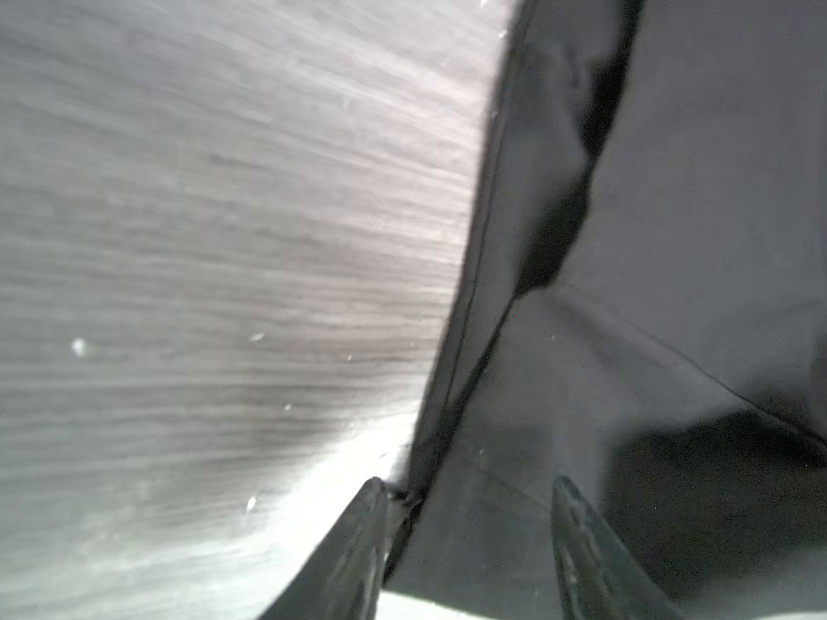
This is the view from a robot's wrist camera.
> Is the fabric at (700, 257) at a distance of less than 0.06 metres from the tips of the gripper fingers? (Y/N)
N
